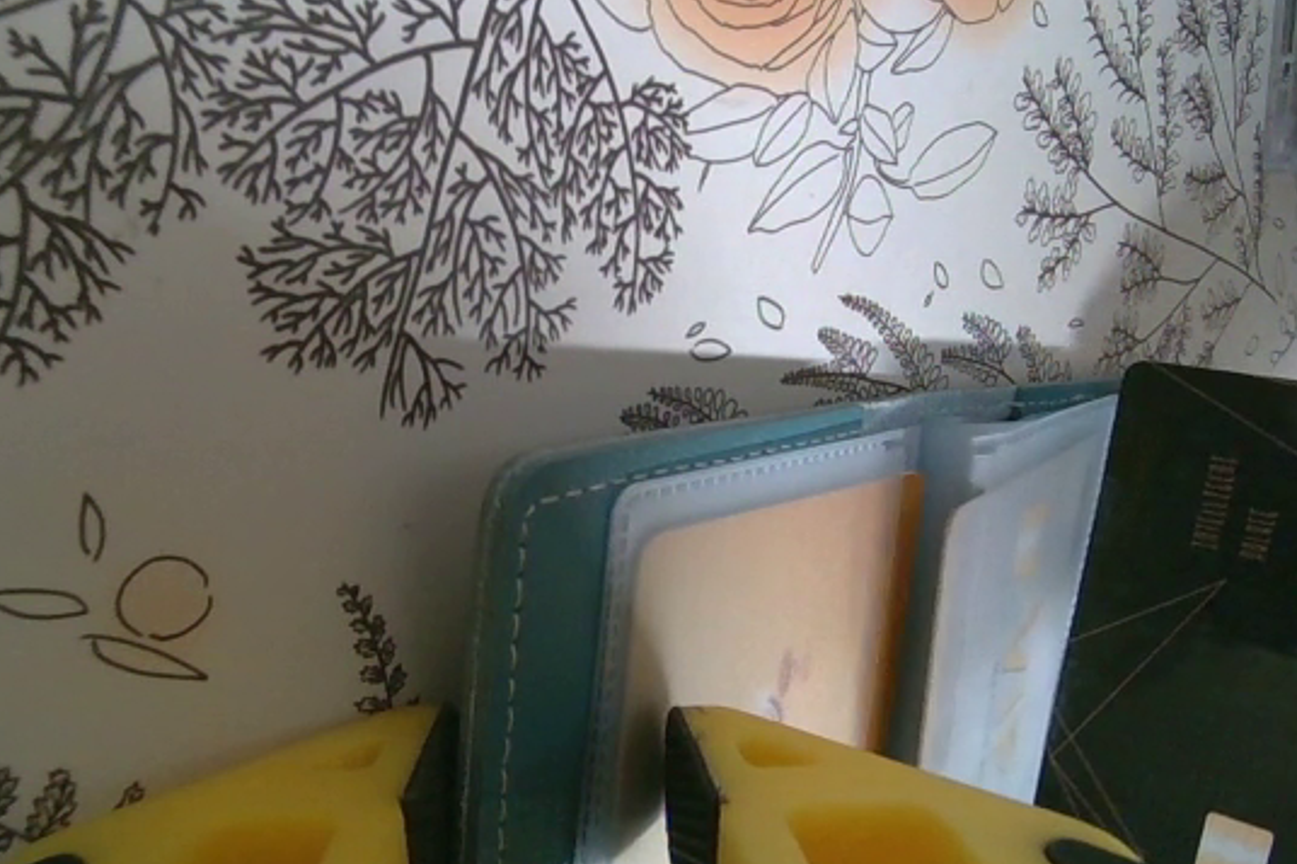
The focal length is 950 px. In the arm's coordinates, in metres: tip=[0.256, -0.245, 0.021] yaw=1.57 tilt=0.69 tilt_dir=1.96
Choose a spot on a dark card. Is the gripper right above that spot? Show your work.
Dark card: at (1191, 620)
Going straight down, the gripper lands at: (563, 748)
Offset right in the picture: about 0.108 m
Offset up in the picture: about -0.011 m (as if seen from straight overhead; perspective puts the point's pixel above the landing spot)
Picture right, in the arm's axes = (cos(yaw), sin(yaw)) = (cos(1.57), sin(1.57)) = (0.001, 1.000)
Picture up, in the arm's axes = (-sin(yaw), cos(yaw)) = (-1.000, 0.001)
Move = offset right * picture right + offset up * picture up = 0.108 * (0.001, 1.000) + (-0.011) * (-1.000, 0.001) = (0.011, 0.108) m
New position = tip + move = (0.256, -0.245) + (0.011, 0.108) = (0.267, -0.137) m
Length of the move = sqrt(0.011^2 + 0.108^2) = 0.109 m
Lined up (within 0.02 m)? 0.109 >= 0.02, so no
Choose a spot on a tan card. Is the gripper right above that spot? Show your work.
Tan card: at (768, 620)
Going straight down, the gripper lands at: (563, 748)
Offset right in the picture: about 0.025 m
Offset up in the picture: about 0.008 m
Picture right, in the arm's axes = (cos(yaw), sin(yaw)) = (cos(1.57), sin(1.57)) = (0.001, 1.000)
Picture up, in the arm's axes = (-sin(yaw), cos(yaw)) = (-1.000, 0.001)
Move = offset right * picture right + offset up * picture up = 0.025 * (0.001, 1.000) + 0.008 * (-1.000, 0.001) = (-0.008, 0.025) m
New position = tip + move = (0.256, -0.245) + (-0.008, 0.025) = (0.248, -0.220) m
Length of the move = sqrt((-0.008)^2 + 0.025^2) = 0.026 m
Lined up (within 0.02 m)? 0.026 >= 0.02, so no
